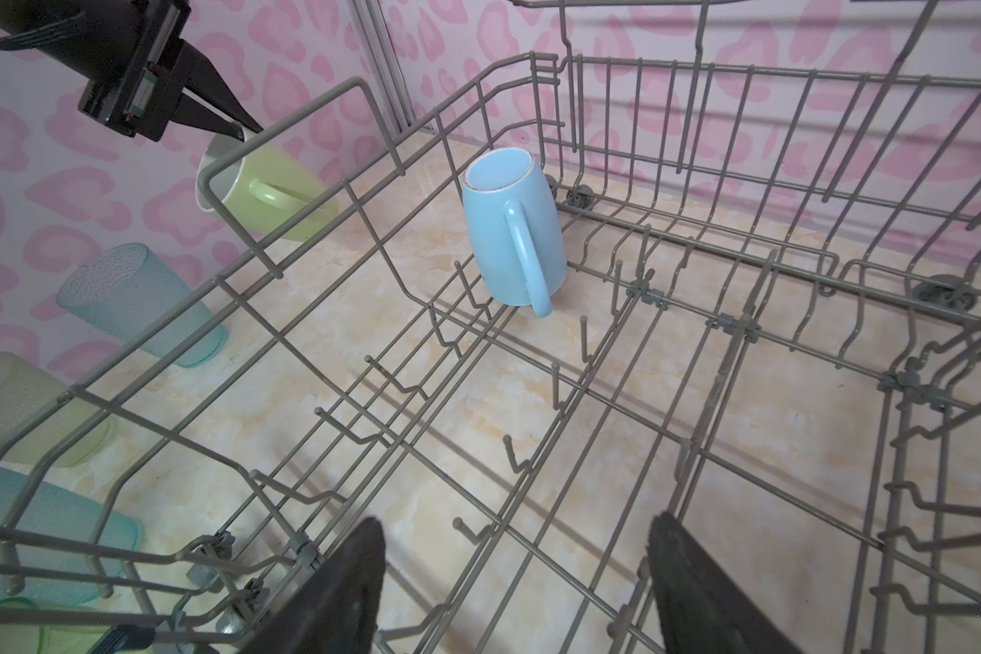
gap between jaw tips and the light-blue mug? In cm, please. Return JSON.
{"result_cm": 21.7}

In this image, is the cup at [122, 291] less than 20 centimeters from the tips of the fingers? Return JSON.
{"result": false}

